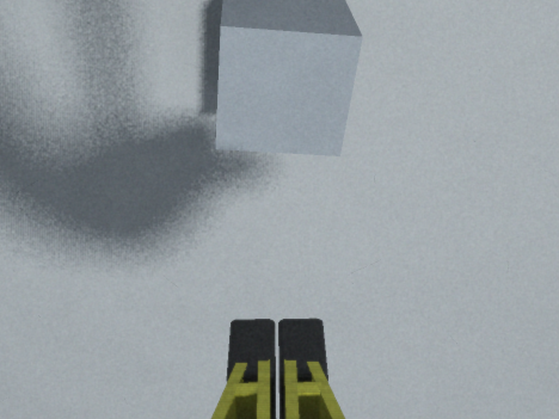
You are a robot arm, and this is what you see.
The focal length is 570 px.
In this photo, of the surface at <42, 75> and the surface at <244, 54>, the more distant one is the surface at <42, 75>.
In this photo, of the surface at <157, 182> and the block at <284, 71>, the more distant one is the surface at <157, 182>.
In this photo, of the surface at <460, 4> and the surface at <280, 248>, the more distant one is the surface at <280, 248>.
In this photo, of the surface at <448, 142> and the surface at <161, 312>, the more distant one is the surface at <161, 312>.
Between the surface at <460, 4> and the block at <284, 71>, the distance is 9 cm.
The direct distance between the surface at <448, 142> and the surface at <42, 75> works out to 20 cm.
